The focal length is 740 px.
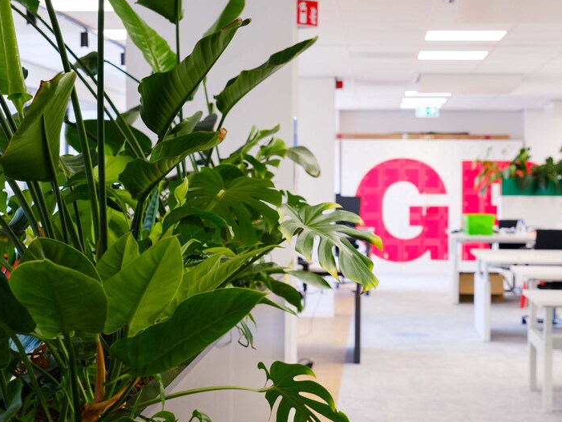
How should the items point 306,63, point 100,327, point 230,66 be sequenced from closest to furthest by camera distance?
point 100,327
point 230,66
point 306,63

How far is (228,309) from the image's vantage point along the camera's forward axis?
0.92 m

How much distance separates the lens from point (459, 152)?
43.2ft

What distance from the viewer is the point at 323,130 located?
8.92 metres

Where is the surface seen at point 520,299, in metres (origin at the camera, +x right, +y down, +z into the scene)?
(2.99, 1.11, 9.14)

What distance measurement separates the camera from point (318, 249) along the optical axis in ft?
5.12

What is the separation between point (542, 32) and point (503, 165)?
602 centimetres

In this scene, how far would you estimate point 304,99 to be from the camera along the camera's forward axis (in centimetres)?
925

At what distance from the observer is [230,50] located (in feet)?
17.0

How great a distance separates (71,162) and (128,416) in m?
0.77

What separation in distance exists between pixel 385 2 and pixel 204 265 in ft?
16.0

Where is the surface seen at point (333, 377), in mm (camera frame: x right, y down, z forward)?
(404, 1268, 5597)

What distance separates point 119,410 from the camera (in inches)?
46.1

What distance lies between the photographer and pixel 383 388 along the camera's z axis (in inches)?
208

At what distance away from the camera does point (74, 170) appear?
5.31ft

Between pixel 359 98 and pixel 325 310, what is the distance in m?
4.81

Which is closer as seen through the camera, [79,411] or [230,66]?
[79,411]

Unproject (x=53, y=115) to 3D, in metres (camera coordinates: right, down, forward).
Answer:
(-0.29, -0.12, 0.94)

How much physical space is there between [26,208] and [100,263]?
0.22m

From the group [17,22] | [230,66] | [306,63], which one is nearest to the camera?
[230,66]

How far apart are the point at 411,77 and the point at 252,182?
8471 millimetres

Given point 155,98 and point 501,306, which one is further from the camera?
point 501,306

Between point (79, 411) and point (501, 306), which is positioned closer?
point (79, 411)
